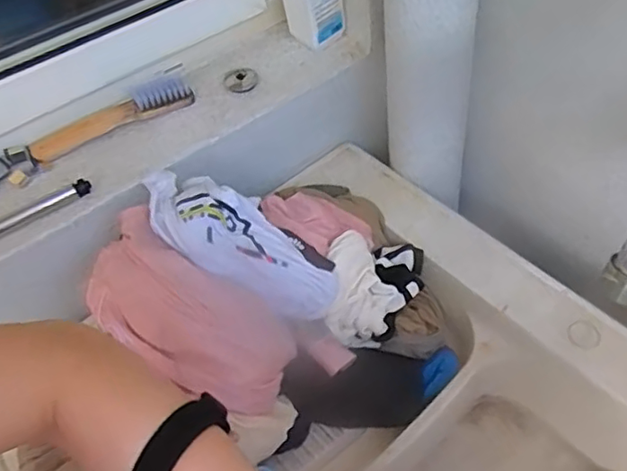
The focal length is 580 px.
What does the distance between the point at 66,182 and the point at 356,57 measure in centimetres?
41.0

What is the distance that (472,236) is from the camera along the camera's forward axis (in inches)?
29.00

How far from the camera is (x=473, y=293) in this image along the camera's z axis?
72.0cm

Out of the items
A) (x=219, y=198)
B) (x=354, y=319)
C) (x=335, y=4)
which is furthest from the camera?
(x=335, y=4)

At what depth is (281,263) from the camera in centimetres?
61.6

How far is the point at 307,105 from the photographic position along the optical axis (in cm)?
78.4

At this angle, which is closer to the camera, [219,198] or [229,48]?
[219,198]

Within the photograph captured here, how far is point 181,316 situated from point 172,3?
392 mm

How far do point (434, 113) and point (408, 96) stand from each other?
47 millimetres

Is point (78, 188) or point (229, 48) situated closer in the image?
point (78, 188)

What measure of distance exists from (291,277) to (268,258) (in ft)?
0.105

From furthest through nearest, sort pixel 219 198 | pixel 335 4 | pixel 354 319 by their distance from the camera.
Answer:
1. pixel 335 4
2. pixel 354 319
3. pixel 219 198

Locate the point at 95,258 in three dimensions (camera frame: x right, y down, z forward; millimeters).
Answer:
(-231, 23, 640)

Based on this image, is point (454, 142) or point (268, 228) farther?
point (454, 142)

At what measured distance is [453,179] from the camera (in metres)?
0.812

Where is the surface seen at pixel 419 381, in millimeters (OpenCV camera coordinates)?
(132, 180, 721)

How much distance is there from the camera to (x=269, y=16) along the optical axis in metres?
0.820

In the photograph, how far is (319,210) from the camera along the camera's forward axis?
732mm

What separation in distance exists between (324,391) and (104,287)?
280 millimetres

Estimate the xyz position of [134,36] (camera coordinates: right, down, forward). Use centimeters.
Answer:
(-21.9, -24.5, 71.1)

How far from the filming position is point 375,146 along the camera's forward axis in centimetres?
90.3

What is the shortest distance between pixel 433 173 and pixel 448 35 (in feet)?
0.735

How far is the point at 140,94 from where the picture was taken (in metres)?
0.733
